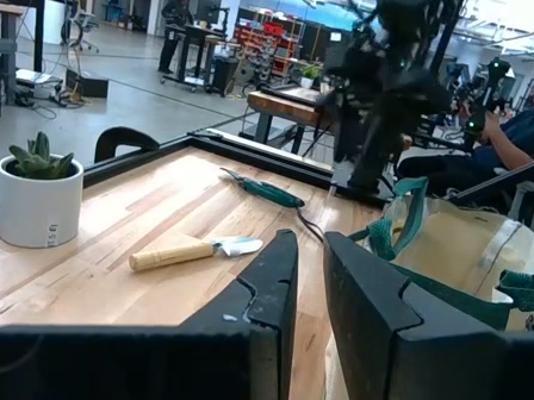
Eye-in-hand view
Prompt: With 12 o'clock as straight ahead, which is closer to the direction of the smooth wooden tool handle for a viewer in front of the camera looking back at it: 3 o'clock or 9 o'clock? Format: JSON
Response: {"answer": "3 o'clock"}

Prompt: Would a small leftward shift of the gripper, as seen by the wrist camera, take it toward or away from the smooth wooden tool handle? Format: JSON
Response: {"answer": "toward"}

